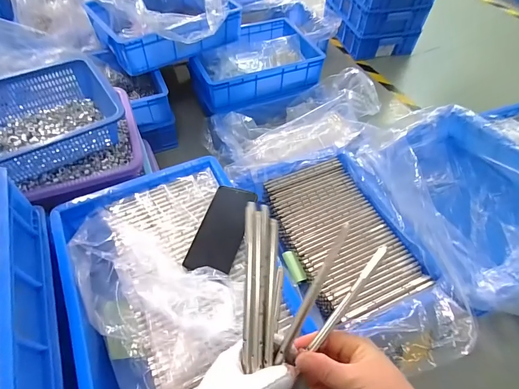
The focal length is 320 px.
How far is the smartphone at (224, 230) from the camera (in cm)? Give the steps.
Edges: (229, 187), (192, 270)
True size parallel to the image plane ≈ 15.5 cm
Size in pixels = √((229 − 192)² + (270 − 187)²) = 91 px
Depth = focal length × true size / size in pixels = 320 × 15.5 / 91 = 54.5 cm
